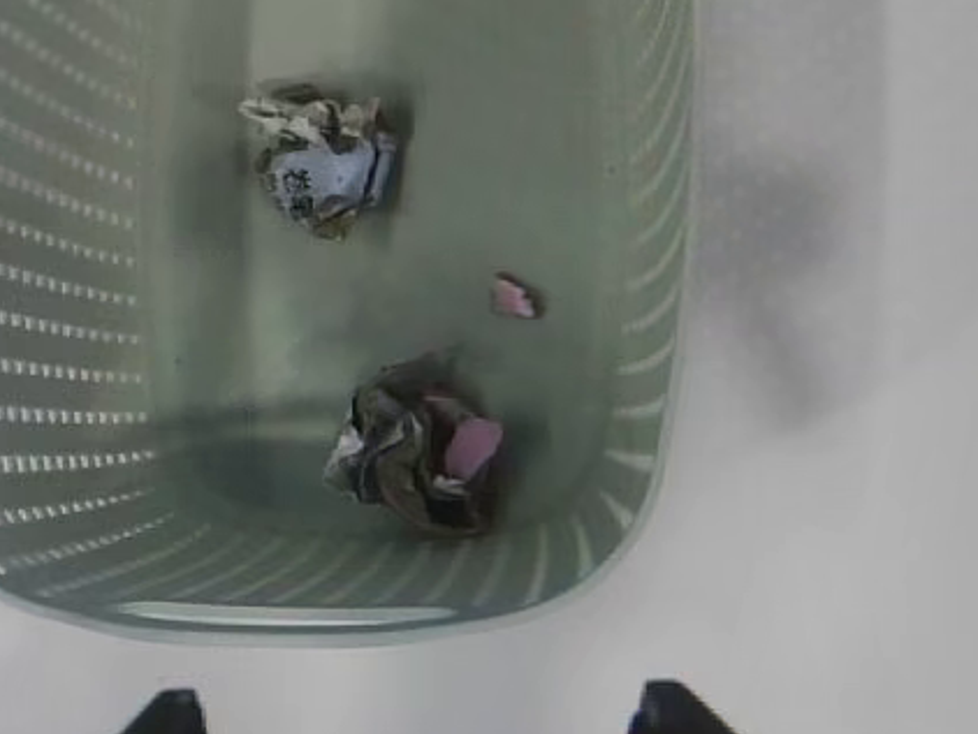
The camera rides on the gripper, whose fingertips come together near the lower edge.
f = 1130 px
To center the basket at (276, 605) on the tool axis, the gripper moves 2.5 cm left and 4.4 cm down.
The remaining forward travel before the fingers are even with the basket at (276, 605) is 9.9 cm.
